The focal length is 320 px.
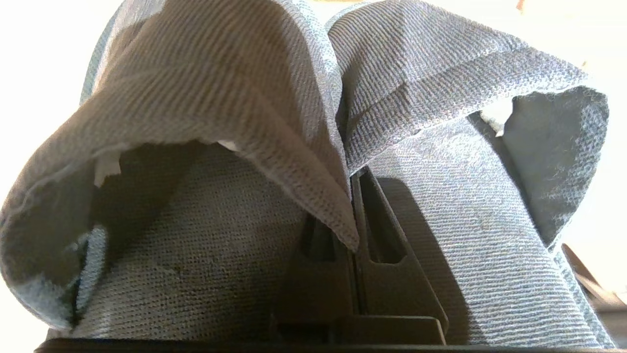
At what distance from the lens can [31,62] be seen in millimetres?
341
